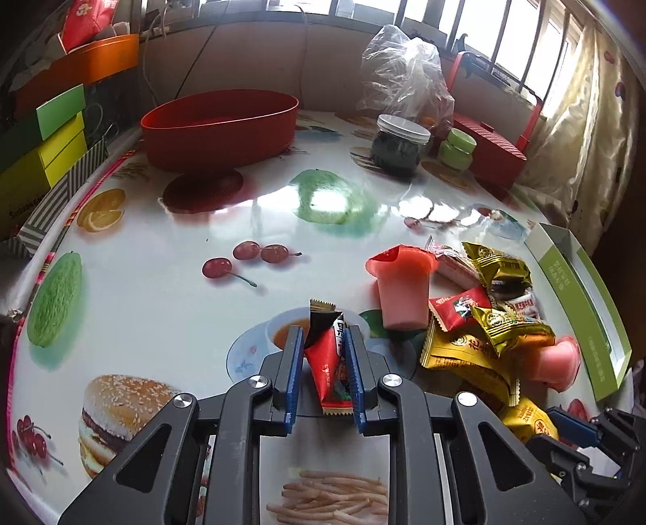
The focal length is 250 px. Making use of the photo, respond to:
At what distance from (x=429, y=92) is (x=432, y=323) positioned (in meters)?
0.366

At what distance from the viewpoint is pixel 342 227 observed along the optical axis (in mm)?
202

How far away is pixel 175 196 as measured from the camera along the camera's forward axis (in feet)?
0.656

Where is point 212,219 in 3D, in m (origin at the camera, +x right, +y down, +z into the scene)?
(-0.089, -0.042, 0.187)

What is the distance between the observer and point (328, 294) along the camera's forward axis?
0.159 meters

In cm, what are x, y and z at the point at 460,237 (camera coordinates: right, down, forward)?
(14.2, -3.4, 22.3)

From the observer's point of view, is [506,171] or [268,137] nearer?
[268,137]

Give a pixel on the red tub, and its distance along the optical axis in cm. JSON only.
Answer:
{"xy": [220, 125], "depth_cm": 19.4}

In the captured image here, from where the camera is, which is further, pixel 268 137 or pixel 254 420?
pixel 268 137

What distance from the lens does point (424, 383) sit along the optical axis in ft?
0.422

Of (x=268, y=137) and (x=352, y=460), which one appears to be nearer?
(x=352, y=460)

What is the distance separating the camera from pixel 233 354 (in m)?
0.125

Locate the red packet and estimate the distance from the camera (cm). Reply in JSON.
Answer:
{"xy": [327, 360], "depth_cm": 10.5}

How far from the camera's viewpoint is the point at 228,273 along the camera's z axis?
15.8 cm

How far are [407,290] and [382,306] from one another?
0.018m

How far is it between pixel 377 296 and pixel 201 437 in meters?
0.134

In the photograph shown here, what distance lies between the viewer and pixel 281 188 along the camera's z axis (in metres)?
0.225

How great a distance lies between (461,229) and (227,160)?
25.9cm

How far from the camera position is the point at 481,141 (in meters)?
0.321
